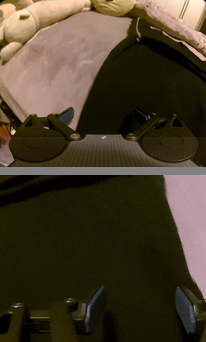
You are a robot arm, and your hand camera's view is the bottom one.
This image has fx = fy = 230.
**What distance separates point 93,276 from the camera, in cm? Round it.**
Point 93,276 sits about 19 cm away.

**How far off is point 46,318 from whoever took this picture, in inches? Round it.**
That's 4 in.

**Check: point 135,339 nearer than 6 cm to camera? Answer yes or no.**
No

